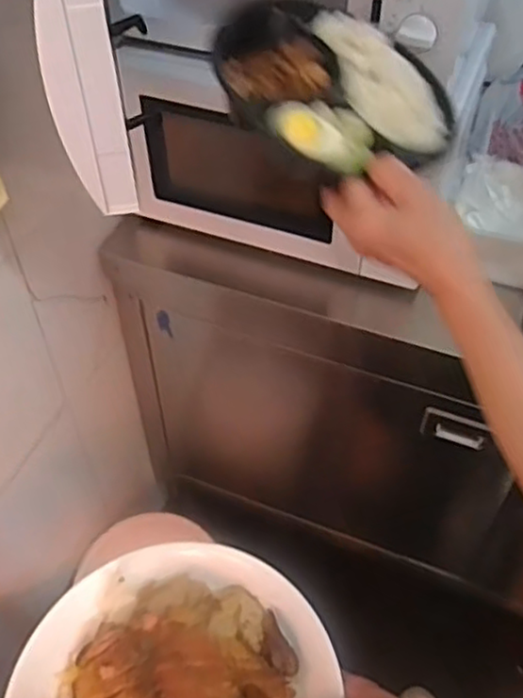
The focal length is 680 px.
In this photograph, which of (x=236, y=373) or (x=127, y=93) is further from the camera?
(x=236, y=373)

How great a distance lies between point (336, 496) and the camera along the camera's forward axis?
1.521 metres

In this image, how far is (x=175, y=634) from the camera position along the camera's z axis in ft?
1.381

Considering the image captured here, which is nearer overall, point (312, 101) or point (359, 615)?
point (312, 101)

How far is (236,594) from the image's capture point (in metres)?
0.460

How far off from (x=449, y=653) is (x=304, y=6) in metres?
1.341

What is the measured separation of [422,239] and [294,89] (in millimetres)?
163

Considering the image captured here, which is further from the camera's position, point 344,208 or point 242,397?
point 242,397

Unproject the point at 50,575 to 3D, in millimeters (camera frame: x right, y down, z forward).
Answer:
(-358, 383, 1188)

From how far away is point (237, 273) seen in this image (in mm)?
1045

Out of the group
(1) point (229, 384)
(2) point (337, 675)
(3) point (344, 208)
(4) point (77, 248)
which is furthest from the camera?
(1) point (229, 384)

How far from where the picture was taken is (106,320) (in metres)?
1.112

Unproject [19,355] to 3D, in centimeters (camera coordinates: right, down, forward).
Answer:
(-32.2, 0.6, 91.4)

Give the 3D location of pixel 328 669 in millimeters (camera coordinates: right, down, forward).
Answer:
(42, 196, 429)

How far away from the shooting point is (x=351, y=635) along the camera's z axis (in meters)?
1.512

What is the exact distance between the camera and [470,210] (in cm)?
94.6

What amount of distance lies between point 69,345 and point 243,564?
64.1 cm

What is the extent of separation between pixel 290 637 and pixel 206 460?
1.107 metres

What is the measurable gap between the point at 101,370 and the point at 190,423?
418 mm

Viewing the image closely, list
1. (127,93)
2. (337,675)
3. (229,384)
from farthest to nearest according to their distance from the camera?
1. (229,384)
2. (127,93)
3. (337,675)

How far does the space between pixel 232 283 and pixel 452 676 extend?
0.981 metres

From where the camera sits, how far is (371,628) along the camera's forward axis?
150.3 cm

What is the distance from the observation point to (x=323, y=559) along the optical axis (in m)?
1.537
